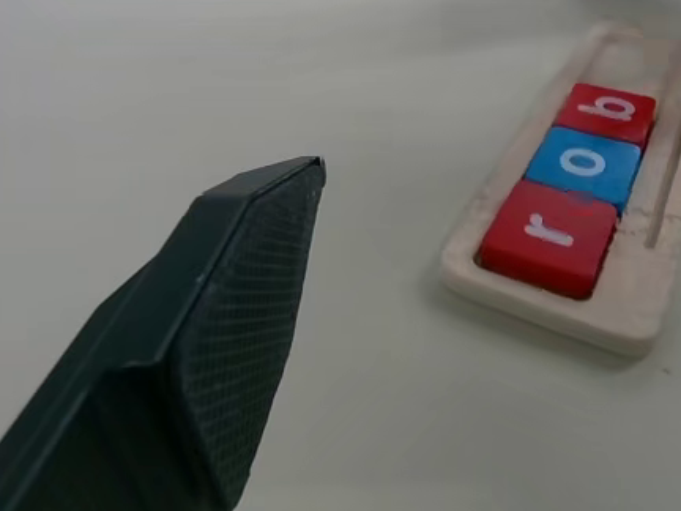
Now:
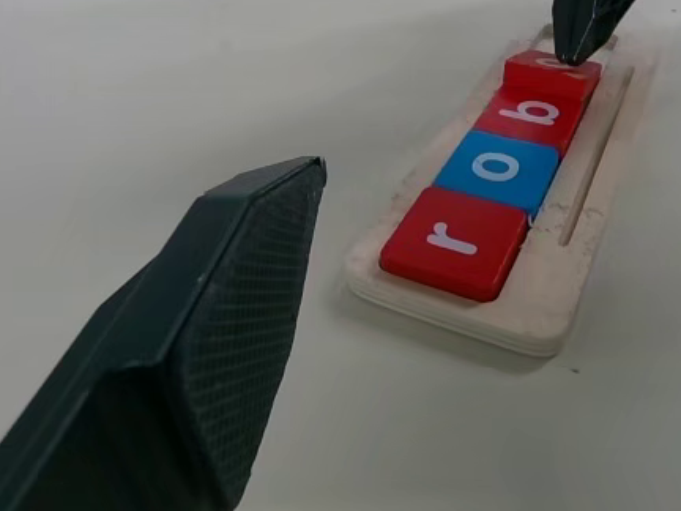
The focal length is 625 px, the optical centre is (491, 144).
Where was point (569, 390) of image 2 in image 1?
[665, 390]
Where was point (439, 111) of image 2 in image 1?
[511, 112]
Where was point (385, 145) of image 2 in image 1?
[462, 145]
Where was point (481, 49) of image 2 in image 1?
[547, 52]
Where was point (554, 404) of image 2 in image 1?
[651, 403]
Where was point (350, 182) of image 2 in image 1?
[432, 180]
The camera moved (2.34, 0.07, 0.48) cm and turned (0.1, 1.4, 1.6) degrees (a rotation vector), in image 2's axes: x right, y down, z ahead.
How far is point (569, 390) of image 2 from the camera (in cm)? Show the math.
In image 1: (665, 390)
Lens distortion: small
Without the rotation = (665, 390) rotated by (-0.1, -1.4, -1.6) degrees = (656, 385)
Parallax in x = 656 - 569 = 87 px
Pixels from centre = 656 - 491 = 165 px
Depth = (focal length · move right - pixels from centre · move ahead) / parallax = (625 · 2.34 - 165 · 0.48) / 87 = (1462.5 - 79.2) / 87 = 1383.3 / 87 = 15.9 cm
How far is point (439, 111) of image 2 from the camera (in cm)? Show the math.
In image 1: (511, 112)
Lens distortion: small
Without the rotation = (511, 112) rotated by (-0.1, -1.4, -1.6) degrees = (495, 113)
Parallax in x = 495 - 439 = 56 px
Pixels from centre = 495 - 491 = 4 px
Depth = (focal length · move right - pixels from centre · move ahead) / parallax = (625 · 2.34 - 4 · 0.48) / 56 = (1462.5 - 1.92) / 56 = 1460.58 / 56 = 26.1 cm
